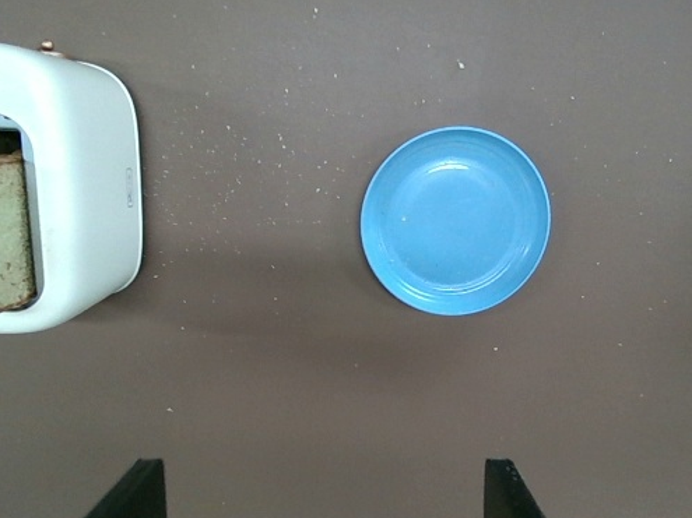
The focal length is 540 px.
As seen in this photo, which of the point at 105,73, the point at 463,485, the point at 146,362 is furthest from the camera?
the point at 463,485

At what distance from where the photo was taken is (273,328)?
607mm

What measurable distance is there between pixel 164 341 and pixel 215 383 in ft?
0.25

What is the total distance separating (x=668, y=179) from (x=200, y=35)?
514 millimetres

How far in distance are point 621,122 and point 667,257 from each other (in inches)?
6.41

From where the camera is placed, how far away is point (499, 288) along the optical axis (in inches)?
22.87

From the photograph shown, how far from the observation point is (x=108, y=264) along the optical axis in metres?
0.49

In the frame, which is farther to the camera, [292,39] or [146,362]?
[146,362]

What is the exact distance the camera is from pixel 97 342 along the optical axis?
1.992 feet

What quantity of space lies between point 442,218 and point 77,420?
476 millimetres

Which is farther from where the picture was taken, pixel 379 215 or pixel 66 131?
pixel 379 215

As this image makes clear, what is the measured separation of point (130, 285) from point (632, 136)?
1.845 feet

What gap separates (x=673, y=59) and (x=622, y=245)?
0.20 meters

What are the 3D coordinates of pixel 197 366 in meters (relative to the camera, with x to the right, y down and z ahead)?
(-0.167, 0.122, 0.616)

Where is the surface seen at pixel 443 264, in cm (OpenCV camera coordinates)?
(10.6, 0.6, 58.6)

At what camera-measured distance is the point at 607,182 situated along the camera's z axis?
577mm

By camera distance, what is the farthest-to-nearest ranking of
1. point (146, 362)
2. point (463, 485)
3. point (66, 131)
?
1. point (463, 485)
2. point (146, 362)
3. point (66, 131)

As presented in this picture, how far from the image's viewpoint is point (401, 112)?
55.9 cm

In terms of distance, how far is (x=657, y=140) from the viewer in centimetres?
56.7

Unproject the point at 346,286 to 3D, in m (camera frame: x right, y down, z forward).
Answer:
(0.000, 0.031, 0.598)

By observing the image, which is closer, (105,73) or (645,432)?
(105,73)

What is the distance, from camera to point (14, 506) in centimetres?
65.1

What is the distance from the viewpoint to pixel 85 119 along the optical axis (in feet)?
1.44
